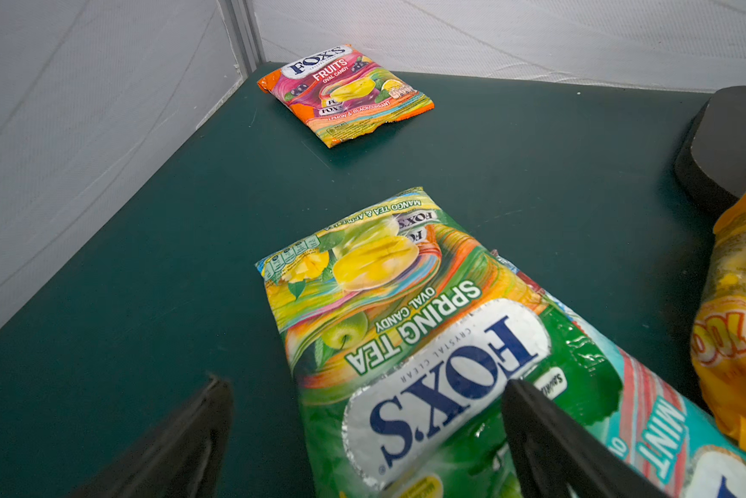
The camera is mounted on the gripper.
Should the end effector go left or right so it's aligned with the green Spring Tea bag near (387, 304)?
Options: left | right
right

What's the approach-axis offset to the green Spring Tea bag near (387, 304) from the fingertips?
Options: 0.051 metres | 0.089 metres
0.051 metres

